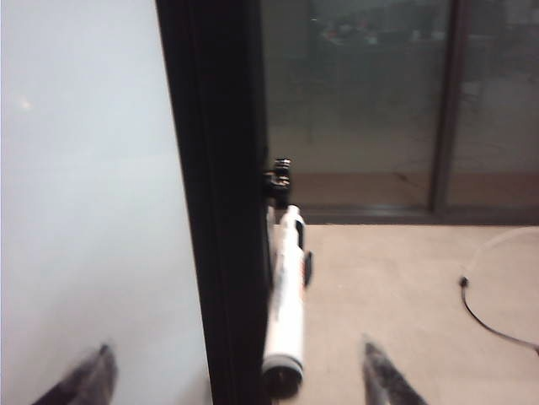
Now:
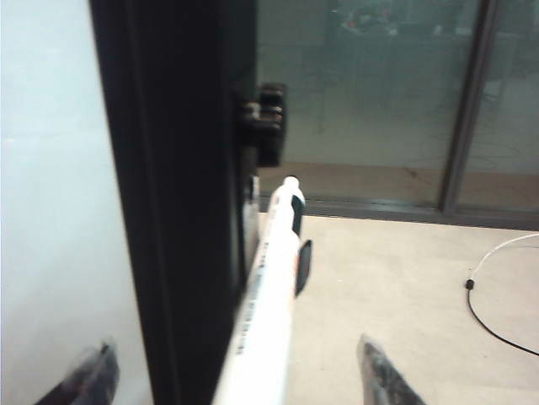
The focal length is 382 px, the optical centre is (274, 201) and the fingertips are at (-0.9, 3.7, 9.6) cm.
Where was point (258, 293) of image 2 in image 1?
[282, 288]
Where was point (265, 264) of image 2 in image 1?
[283, 269]
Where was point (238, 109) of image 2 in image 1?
[262, 177]
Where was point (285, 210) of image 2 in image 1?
[292, 232]
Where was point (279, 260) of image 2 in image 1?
[292, 266]
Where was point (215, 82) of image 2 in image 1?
[251, 168]
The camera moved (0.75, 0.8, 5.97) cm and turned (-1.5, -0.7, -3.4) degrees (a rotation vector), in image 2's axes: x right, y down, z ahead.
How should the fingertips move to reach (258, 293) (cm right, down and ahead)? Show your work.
Match in image 1: (282, 288)
Lens distortion: small
Without the rotation = (282, 288) rotated by (1.5, 0.7, 3.4) degrees = (282, 278)
Parallax in x = 282 - 258 = 24 px
Pixels from centre = 282 - 274 = 8 px
Depth = (focal length * move right - pixels from centre * move ahead) / parallax = (382 * 0.75 - 8 * 5.97) / 24 = (286.5 - 47.76) / 24 = 238.74 / 24 = 9.9 cm
Right of the camera = (x - centre x) * depth / focal length = (258 - 274) * 9.9 / 382 = -0.4 cm
Down from the camera = (y - centre y) * depth / focal length = (293 - 201) * 9.9 / 382 = 2.4 cm
Offset = (right, down, depth) - fingertips = (-0.4, 2.4, 9.9) - (-0.9, 3.7, 9.6) = (0.5, -1.3, 0.3) cm
Between the fingers? maybe
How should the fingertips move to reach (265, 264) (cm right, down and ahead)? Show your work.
Match in image 1: (283, 269)
Lens distortion: small
Without the rotation = (283, 269) rotated by (1.5, 0.7, 3.4) degrees = (284, 259)
Parallax in x = 284 - 265 = 19 px
Pixels from centre = 284 - 274 = 10 px
Depth = (focal length * move right - pixels from centre * move ahead) / parallax = (382 * 0.75 - 10 * 5.97) / 19 = (286.5 - 59.7) / 19 = 226.8 / 19 = 11.9 cm
Right of the camera = (x - centre x) * depth / focal length = (265 - 274) * 11.9 / 382 = -0.3 cm
Down from the camera = (y - centre y) * depth / focal length = (264 - 201) * 11.9 / 382 = 2.0 cm
Offset = (right, down, depth) - fingertips = (-0.3, 2.0, 11.9) - (-0.9, 3.7, 9.6) = (0.6, -1.7, 2.3) cm
Between the fingers? no
